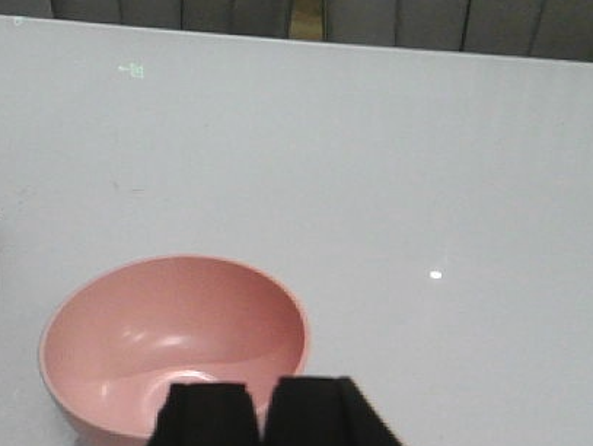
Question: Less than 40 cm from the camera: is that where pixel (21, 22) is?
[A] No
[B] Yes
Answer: [A] No

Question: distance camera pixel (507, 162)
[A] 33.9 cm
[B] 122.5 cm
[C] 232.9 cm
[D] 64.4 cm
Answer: [D] 64.4 cm

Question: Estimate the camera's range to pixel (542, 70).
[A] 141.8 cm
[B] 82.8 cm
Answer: [B] 82.8 cm

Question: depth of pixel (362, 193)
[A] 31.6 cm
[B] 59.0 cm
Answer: [B] 59.0 cm

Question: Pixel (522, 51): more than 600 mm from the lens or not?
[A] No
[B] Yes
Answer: [B] Yes

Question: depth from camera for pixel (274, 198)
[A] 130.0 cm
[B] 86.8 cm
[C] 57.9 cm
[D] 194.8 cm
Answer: [C] 57.9 cm

